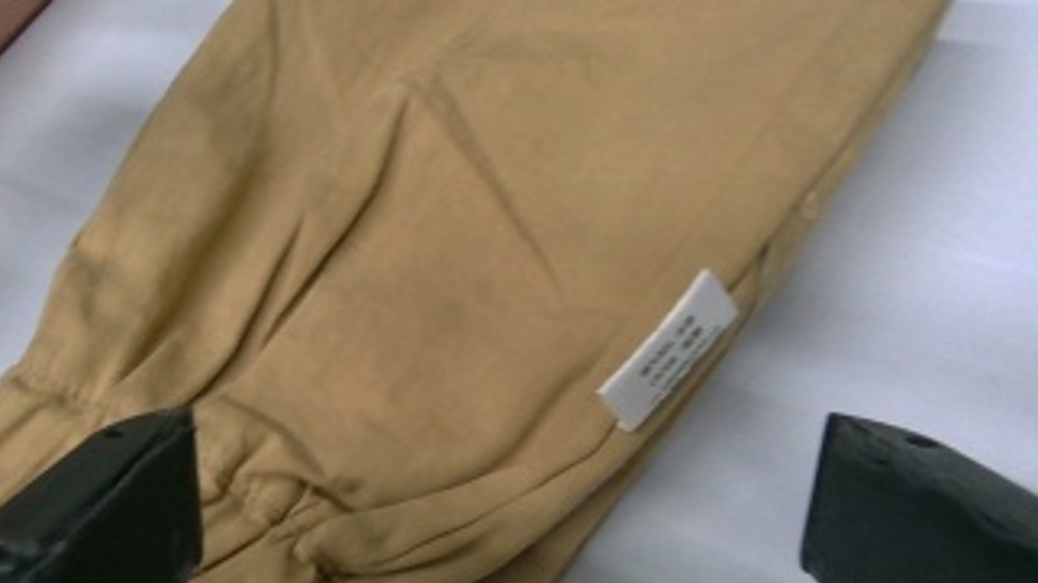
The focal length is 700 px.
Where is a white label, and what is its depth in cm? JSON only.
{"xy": [668, 349], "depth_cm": 10.6}
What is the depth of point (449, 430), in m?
0.130
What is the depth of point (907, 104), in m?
0.150
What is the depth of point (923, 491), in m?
0.068
